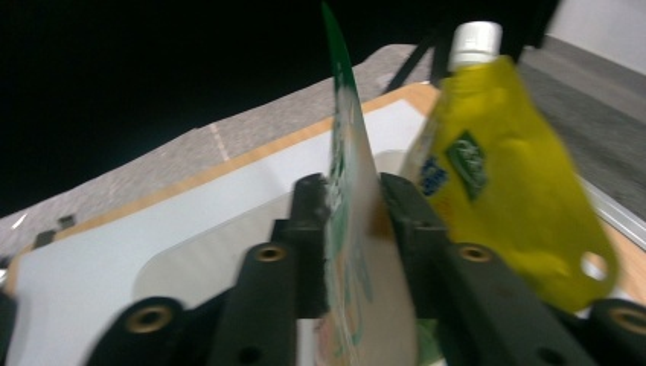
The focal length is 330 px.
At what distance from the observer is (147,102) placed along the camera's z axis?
42.47 inches

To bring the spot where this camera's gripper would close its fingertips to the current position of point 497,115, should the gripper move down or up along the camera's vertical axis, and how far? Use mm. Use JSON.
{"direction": "up", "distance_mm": 35}

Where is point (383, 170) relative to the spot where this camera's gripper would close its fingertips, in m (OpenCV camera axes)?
(0.042, -0.017, 0.164)

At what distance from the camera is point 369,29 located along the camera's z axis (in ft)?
4.275

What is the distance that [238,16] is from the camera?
3.360 feet

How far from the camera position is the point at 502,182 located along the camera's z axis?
13.2 cm

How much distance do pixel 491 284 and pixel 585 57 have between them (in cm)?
179.3

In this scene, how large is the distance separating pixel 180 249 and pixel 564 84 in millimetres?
1655

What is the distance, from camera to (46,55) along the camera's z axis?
852 mm

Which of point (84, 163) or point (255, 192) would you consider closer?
point (255, 192)

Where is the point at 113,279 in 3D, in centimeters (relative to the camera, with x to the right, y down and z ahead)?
(-21.4, 10.0, 33.7)

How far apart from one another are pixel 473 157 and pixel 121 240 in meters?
0.370

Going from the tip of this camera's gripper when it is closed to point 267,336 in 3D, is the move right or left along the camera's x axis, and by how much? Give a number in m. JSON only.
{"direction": "left", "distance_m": 0.017}

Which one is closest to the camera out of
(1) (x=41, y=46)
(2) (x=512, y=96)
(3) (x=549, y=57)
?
(2) (x=512, y=96)

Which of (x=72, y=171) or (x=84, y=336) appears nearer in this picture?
(x=84, y=336)

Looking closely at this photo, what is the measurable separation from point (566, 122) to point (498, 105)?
140.9 centimetres

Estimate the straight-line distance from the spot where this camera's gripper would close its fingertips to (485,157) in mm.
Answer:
72

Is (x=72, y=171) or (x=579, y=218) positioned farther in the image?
(x=72, y=171)

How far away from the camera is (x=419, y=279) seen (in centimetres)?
7.9

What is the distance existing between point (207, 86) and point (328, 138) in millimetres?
861

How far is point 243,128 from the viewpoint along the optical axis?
1426 millimetres

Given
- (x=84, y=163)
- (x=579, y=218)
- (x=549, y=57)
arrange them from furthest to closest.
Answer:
(x=549, y=57) > (x=84, y=163) > (x=579, y=218)

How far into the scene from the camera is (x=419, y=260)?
0.257 feet

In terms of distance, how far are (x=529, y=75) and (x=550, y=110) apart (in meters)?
0.233

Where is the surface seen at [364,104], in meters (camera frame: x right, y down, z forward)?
(0.059, -0.109, 0.462)

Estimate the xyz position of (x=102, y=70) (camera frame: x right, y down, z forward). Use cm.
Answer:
(-63.2, -32.1, 94.6)

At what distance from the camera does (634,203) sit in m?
1.008
